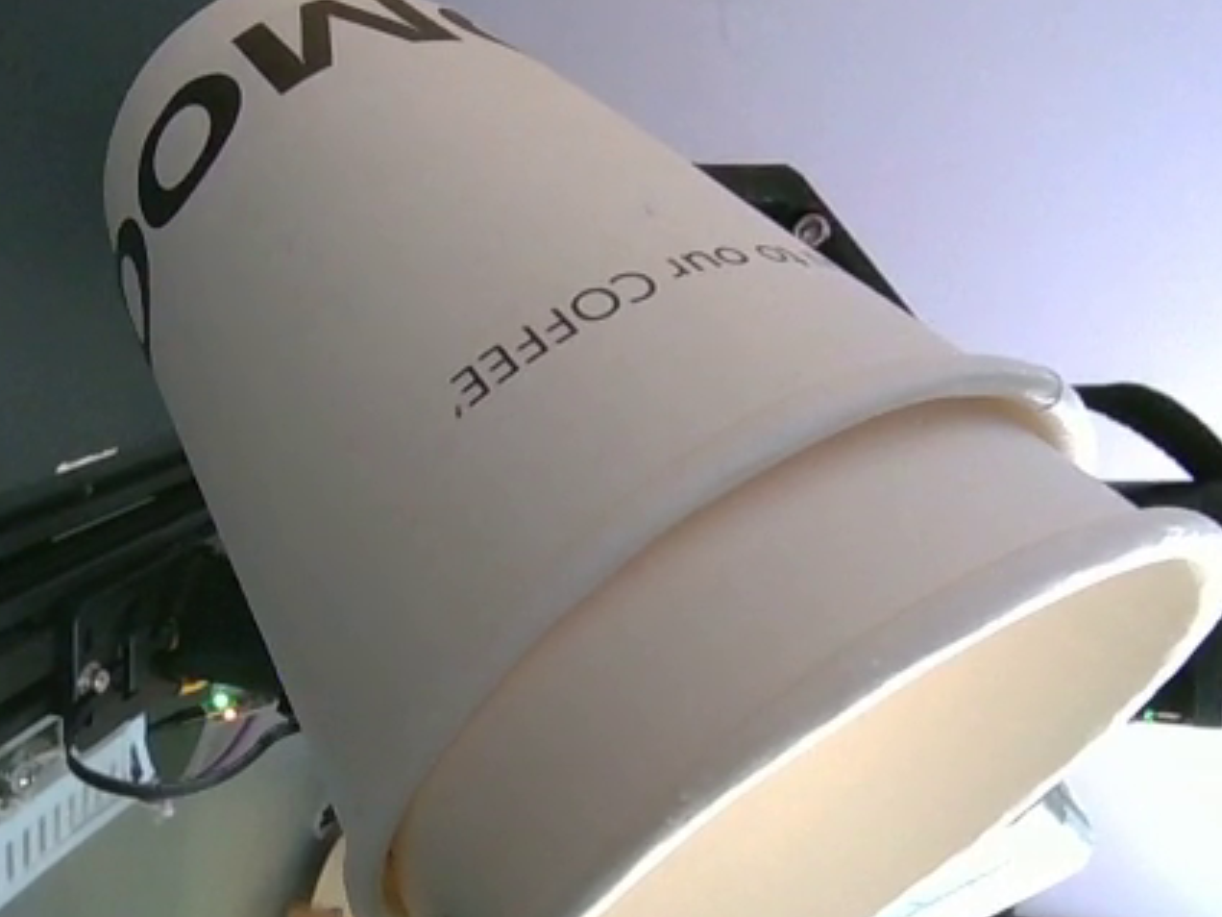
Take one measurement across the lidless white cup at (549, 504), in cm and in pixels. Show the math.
True size ≈ 13.6 cm
Opposite edges: (125, 108), (939, 867)
Size in pixels = √((939 − 125)² + (867 − 108)²) = 1113 px
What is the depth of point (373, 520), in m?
0.095
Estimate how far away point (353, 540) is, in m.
0.097
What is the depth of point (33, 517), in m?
0.438
